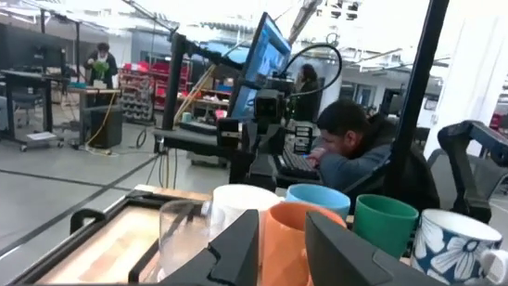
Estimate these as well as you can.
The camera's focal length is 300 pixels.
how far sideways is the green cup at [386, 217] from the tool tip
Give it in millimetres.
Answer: The off-center distance of the green cup at [386, 217] from the gripper centerline is 148 mm right.
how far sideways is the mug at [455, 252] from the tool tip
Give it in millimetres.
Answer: The off-center distance of the mug at [455, 252] from the gripper centerline is 210 mm right.
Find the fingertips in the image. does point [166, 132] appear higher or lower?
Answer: Point [166, 132] is higher in the image.
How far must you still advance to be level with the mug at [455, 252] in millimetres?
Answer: The gripper's remaining advance to be level with the mug at [455, 252] is 183 mm.
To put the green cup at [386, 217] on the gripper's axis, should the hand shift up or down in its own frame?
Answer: In the gripper's frame, pointing straight at the green cup at [386, 217] requires the gripper to move down.
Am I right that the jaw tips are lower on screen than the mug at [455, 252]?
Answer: No.
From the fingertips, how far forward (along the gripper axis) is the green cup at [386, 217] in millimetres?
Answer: Projected onto the approach axis, the distance from the fingertips to the green cup at [386, 217] comes to 229 mm.
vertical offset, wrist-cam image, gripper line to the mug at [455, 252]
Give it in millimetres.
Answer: Looking through the wrist camera, the vertical separation between the gripper's forward line and the mug at [455, 252] is 142 mm down.
